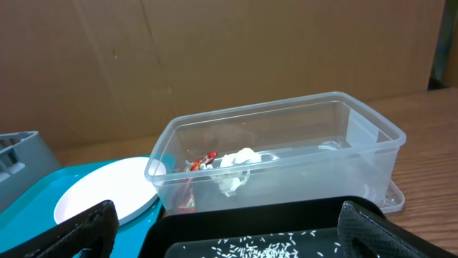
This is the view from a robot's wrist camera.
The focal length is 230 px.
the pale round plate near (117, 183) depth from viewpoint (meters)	0.450
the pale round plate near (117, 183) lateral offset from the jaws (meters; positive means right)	-0.216
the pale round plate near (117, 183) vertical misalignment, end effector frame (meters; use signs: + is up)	-0.213
